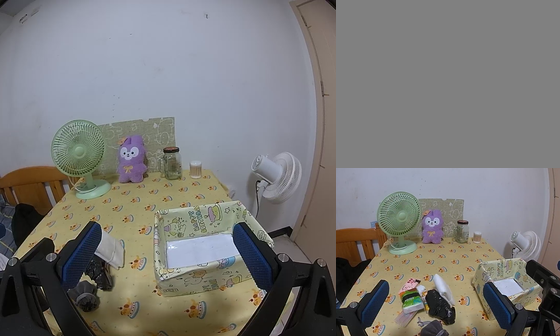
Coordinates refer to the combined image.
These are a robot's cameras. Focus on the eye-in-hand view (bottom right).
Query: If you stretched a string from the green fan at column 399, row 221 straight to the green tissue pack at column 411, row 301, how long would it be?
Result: Close to 358 mm.
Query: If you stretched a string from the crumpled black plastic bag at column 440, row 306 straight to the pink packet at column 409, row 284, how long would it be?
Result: Close to 169 mm.
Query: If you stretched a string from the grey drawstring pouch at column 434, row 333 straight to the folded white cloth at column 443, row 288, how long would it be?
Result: Close to 112 mm.
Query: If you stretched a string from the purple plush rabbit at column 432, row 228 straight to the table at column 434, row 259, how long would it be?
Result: Close to 234 mm.
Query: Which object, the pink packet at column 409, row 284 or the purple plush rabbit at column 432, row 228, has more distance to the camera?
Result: The purple plush rabbit is further away.
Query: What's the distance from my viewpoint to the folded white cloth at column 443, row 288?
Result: Somewhere near 263 mm.
